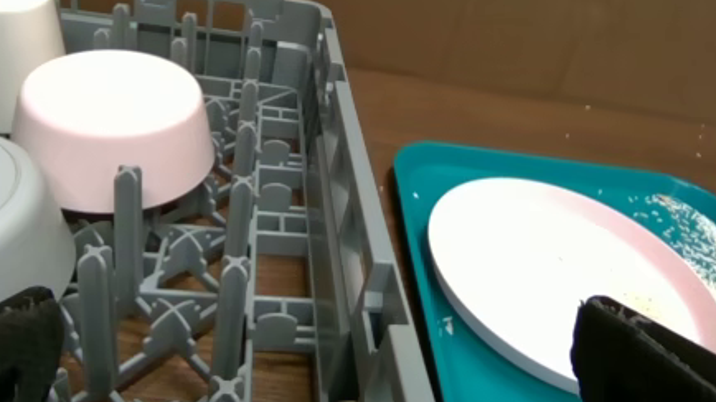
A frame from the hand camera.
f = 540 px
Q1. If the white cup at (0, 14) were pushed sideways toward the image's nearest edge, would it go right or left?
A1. left

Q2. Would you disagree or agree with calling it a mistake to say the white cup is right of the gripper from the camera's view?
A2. agree

